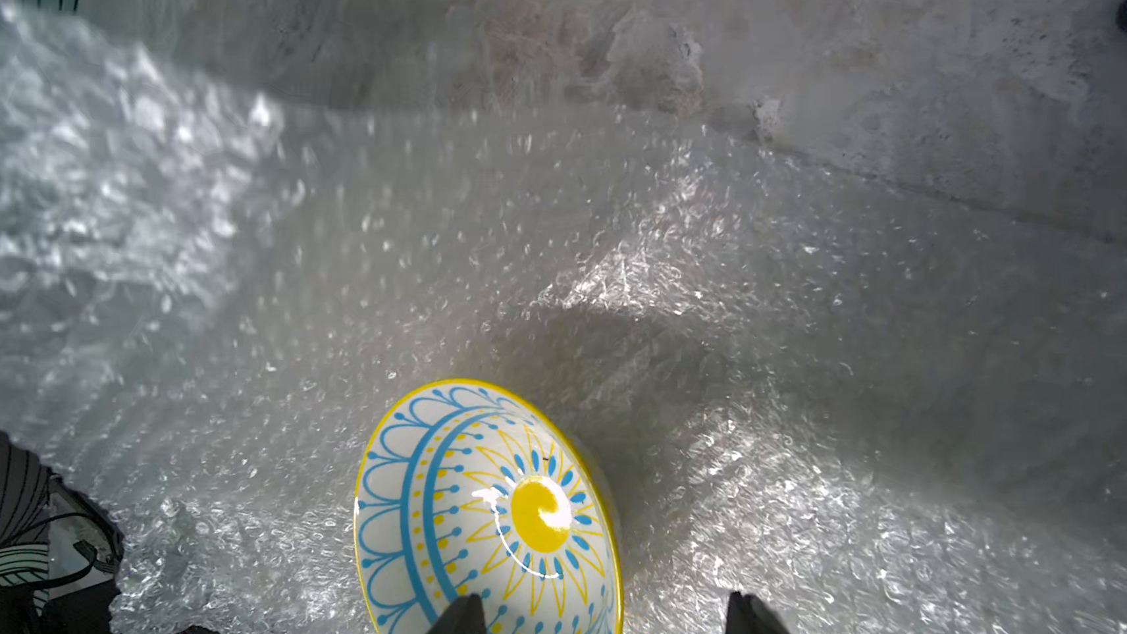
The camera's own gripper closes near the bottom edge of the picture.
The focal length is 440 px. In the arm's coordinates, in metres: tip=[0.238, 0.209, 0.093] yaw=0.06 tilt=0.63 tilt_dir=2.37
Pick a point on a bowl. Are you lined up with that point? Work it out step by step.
Bowl: at (481, 514)
Spot straight below the gripper: (693, 504)
Error right in the picture ≈ -0.081 m
Error up in the picture ≈ -0.006 m
Picture right, in the arm's axes = (cos(yaw), sin(yaw)) = (cos(0.06), sin(0.06)) = (0.998, 0.060)
Picture up, in the arm's axes = (-sin(yaw), cos(yaw)) = (-0.060, 0.998)
Move = error right × picture right + error up × picture up = -0.081 × (0.998, 0.060) + (-0.006) × (-0.060, 0.998) = (-0.080, -0.011) m
New position = tip + move = (0.238, 0.209) + (-0.080, -0.011) = (0.158, 0.198) m
Length of the move = √((-0.080)² + (-0.011)²) = 0.081 m
Lined up (within 0.02 m)? 0.081 ≥ 0.02, so no
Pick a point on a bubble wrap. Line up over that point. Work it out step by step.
Bubble wrap: at (885, 394)
Spot straight below the gripper: (693, 504)
Error right in the picture ≈ 0.064 m
Error up in the picture ≈ 0.043 m
Picture right, in the arm's axes = (cos(yaw), sin(yaw)) = (cos(0.06), sin(0.06)) = (0.998, 0.060)
Picture up, in the arm's axes = (-sin(yaw), cos(yaw)) = (-0.060, 0.998)
Move = error right × picture right + error up × picture up = 0.064 × (0.998, 0.060) + 0.043 × (-0.060, 0.998) = (0.061, 0.047) m
New position = tip + move = (0.238, 0.209) + (0.061, 0.047) = (0.299, 0.256) m
Length of the move = √(0.061² + 0.047²) = 0.077 m
Lined up to begin with (within 0.02 m)? 0.077 ≥ 0.02, so no
